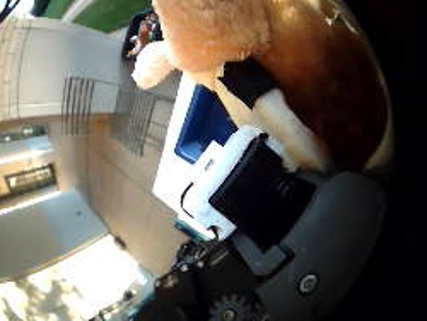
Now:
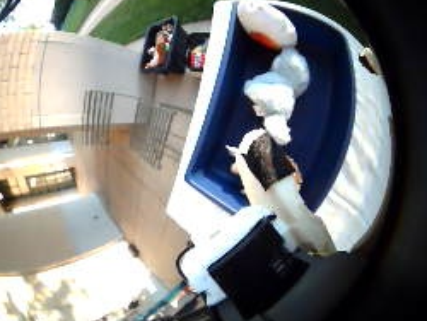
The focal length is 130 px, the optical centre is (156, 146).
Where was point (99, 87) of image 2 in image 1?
[81, 74]
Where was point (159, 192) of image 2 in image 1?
[142, 181]
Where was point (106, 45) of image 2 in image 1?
[89, 32]
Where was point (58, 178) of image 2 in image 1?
[38, 176]
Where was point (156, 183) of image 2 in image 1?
[138, 173]
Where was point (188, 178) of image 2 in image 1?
[179, 150]
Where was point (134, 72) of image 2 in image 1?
[115, 59]
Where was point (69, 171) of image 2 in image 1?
[48, 168]
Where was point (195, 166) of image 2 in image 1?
[185, 136]
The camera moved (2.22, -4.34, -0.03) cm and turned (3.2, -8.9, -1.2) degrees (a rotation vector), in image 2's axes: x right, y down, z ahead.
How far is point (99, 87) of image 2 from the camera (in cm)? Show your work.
Match in image 1: (81, 74)
Lens distortion: too large to triangulate
Depth: about 107.8 cm
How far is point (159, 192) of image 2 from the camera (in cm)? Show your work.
Match in image 1: (142, 181)
Lens distortion: small
Without the rotation = (142, 181) rotated by (-3.2, 8.9, 1.2) degrees = (161, 189)
Parallax in y = 189 - 192 = -3 px, too small to triangulate
Depth: about 167.0 cm
